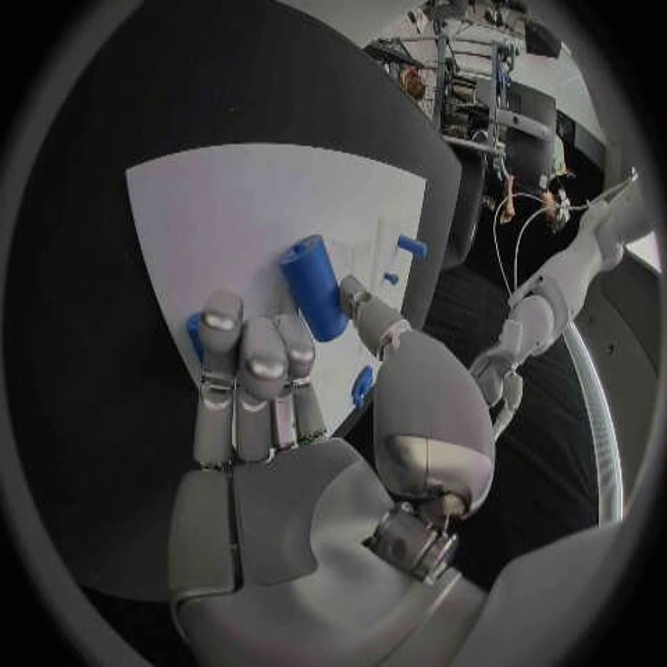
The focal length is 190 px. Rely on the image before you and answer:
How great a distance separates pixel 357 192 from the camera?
16.3cm

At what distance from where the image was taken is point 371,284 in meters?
0.249

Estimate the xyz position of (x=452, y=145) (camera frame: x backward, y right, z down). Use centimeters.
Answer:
(-79.7, 78.1, -94.5)

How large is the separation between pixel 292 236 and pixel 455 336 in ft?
5.408

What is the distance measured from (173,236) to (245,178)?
0.163ft

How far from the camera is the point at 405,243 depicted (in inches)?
9.59

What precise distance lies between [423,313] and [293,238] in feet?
2.138

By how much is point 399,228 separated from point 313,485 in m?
0.279

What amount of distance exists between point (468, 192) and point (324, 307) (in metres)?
1.379

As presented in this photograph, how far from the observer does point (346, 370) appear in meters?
0.308

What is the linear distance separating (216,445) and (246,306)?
0.259ft

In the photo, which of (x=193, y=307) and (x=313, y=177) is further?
(x=313, y=177)

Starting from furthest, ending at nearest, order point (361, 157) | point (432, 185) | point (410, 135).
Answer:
point (432, 185) → point (410, 135) → point (361, 157)

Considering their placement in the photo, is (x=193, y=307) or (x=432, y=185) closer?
(x=193, y=307)

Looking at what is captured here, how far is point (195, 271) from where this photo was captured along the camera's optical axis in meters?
0.092

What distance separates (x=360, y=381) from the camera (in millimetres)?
357

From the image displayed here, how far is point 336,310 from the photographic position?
0.151m

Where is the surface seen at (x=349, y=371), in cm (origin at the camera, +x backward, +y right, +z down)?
(-31.9, 3.7, 5.4)

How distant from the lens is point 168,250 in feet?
0.249

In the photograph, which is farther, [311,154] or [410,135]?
[410,135]

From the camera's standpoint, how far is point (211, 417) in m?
0.079

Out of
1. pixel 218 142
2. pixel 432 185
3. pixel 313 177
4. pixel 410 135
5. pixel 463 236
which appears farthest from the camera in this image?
pixel 463 236

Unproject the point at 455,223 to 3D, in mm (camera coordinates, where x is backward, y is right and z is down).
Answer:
(-1024, 865, -599)
